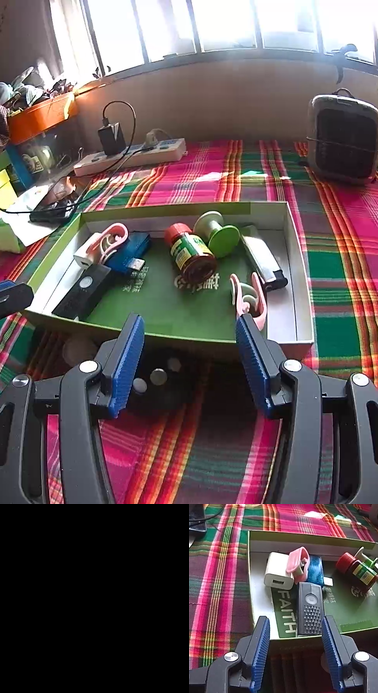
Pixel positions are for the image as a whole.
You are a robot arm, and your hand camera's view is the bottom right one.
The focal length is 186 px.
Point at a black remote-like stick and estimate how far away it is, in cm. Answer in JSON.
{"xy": [309, 609], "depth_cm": 17.4}
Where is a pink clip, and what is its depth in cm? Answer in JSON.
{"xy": [297, 561], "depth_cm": 20.5}
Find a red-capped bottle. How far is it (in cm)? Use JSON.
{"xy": [356, 570], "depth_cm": 23.2}
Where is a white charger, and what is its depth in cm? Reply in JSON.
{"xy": [278, 573], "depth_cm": 20.2}
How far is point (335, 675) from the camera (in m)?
0.075
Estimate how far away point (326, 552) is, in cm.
27.3
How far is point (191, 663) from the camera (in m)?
0.131
